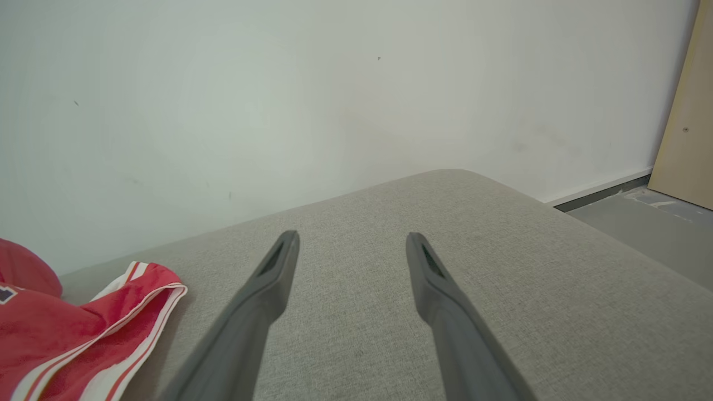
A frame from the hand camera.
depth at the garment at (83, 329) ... 22.3 cm
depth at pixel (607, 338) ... 18.1 cm
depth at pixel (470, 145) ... 66.3 cm
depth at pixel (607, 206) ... 84.3 cm
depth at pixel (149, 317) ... 24.5 cm
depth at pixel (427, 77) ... 57.3 cm
